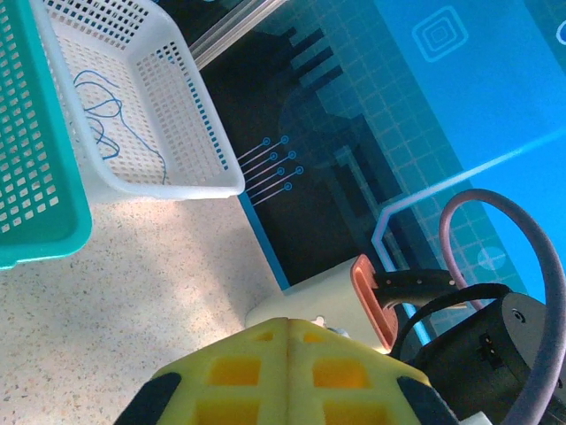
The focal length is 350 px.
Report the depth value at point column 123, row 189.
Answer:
Roughly 33.0 cm from the viewpoint.
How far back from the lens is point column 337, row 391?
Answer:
About 5.9 cm.
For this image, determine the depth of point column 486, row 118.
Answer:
The depth is 58.9 cm.
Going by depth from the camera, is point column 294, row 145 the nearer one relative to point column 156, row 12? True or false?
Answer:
False.
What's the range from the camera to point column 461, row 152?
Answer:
Maybe 61.1 cm.
